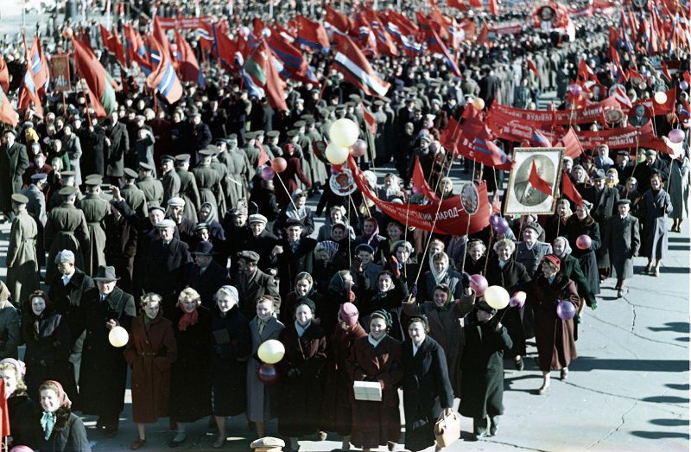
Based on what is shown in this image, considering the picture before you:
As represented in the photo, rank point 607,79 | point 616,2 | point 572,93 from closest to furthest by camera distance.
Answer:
point 572,93, point 607,79, point 616,2

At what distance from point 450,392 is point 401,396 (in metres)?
1.98

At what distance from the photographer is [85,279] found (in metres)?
9.73

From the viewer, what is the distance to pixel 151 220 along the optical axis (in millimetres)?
11727

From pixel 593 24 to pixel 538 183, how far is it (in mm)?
49485

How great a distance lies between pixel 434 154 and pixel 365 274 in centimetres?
594

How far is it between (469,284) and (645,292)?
4.27 m

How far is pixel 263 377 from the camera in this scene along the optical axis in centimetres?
890

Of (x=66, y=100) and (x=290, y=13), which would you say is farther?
(x=290, y=13)

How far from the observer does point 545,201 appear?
1095 centimetres

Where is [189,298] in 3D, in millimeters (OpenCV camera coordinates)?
(-1211, 564, 9148)

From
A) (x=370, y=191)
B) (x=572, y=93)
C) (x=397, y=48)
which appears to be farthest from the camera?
(x=397, y=48)

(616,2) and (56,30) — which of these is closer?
(56,30)

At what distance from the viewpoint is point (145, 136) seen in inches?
687

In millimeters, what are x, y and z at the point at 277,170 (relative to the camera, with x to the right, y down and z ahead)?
(-828, -675, 14391)

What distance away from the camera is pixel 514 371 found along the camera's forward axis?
10844 millimetres

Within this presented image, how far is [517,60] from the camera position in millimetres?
32406

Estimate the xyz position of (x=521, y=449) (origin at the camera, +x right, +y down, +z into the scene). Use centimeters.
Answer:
(134, 170, 896)

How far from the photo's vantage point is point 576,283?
35.7 feet

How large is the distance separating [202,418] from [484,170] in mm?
10302

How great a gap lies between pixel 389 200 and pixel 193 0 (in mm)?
38500

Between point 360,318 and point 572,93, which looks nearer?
point 360,318

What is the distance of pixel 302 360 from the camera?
29.4 ft
